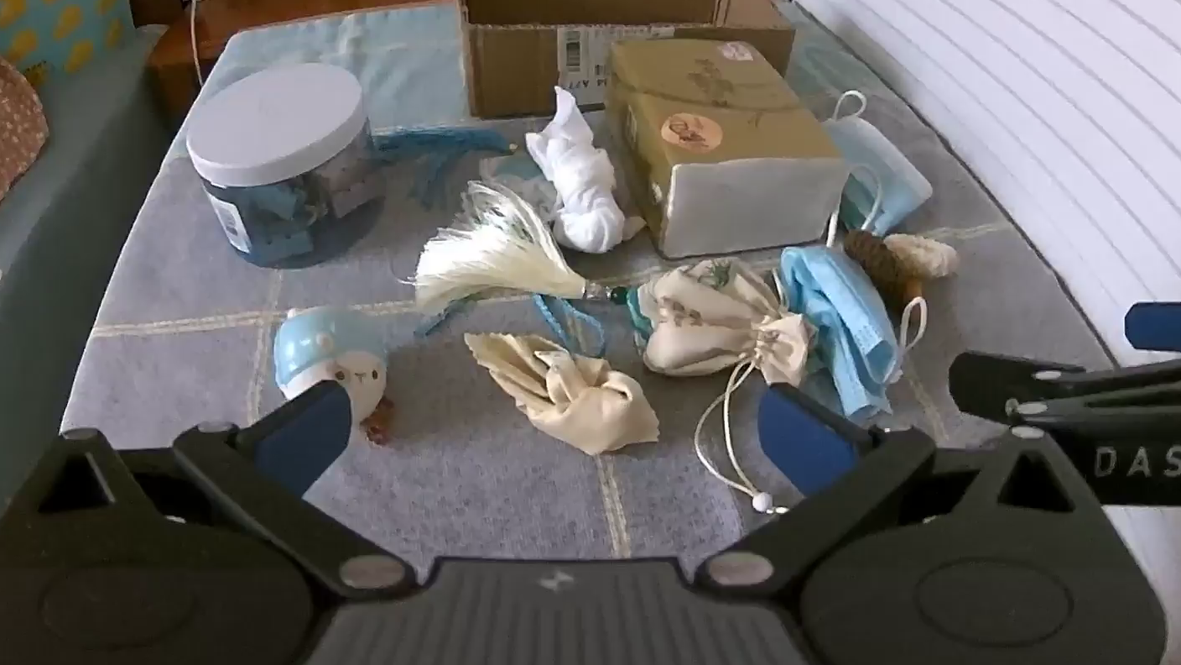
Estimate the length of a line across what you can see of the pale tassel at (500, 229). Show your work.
Actual size ≈ 5.2 cm
Edge pixels: (497, 185), (506, 288)
Size in pixels = √((506 − 497)² + (288 − 185)²) = 103 px
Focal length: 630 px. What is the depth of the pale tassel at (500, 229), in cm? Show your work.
Depth = focal length × actual size / size in pixels = 630 × 5.2 / 103 = 31.8 cm
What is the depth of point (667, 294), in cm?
25.8
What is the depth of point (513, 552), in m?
0.21
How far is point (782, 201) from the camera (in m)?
0.30
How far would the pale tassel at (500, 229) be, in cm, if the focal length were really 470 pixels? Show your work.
Depth = focal length × actual size / size in pixels = 470 × 5.2 / 103 = 23.7 cm
